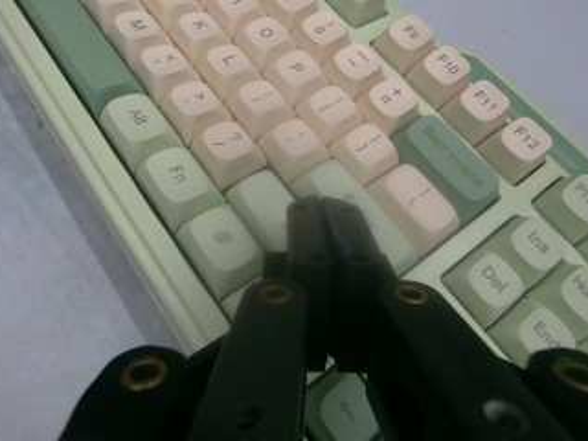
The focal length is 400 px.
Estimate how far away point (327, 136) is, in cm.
13.1
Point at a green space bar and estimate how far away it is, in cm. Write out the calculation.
Position in the image: (100, 78)
Endpoints: (56, 62), (100, 32)
Size in pixels = √((100 − 56)² + (62 − 32)²) = 53 px
Physical size ≈ 1.8 cm
Distance = focal length × physical size ÷ size in pixels = 400 × 1.8 ÷ 53 = 13.6 cm
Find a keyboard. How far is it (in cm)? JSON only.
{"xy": [226, 107], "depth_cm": 13.3}
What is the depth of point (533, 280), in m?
0.116
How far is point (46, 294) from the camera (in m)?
0.119
